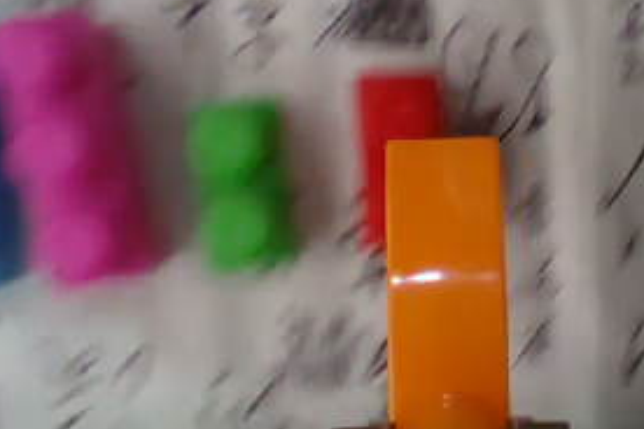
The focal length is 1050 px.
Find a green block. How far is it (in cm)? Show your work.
Position in the image: (236, 157)
Edge pixels: (230, 104), (251, 268)
Span in pixels = sqrt((251 - 230)^2 + (268 - 104)^2) = 165 px
Physical span ≈ 5.8 cm
Depth = focal length * physical span / span in pixels = 1050 * 5.8 / 165 = 36.9 cm
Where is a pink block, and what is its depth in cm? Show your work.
Position in the image: (50, 54)
Edge pixels: (41, 17), (97, 279)
Span in pixels = sqrt((97 - 41)^2 + (279 - 17)^2) = 268 px
Physical span ≈ 8.8 cm
Depth = focal length * physical span / span in pixels = 1050 * 8.8 / 268 = 34.5 cm
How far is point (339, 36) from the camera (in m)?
0.406
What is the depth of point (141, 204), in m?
0.382
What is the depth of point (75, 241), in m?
0.344
